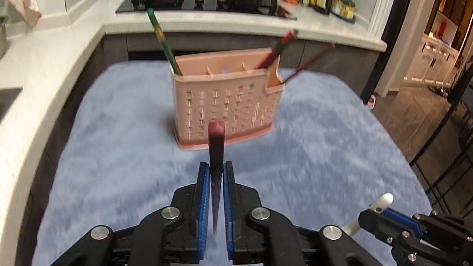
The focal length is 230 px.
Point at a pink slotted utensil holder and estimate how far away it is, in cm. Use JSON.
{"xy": [218, 85], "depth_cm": 32.6}
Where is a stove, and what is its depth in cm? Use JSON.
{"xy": [234, 0], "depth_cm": 99.3}
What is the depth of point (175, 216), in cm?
7.7
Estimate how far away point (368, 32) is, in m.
1.047
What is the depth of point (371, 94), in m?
1.205
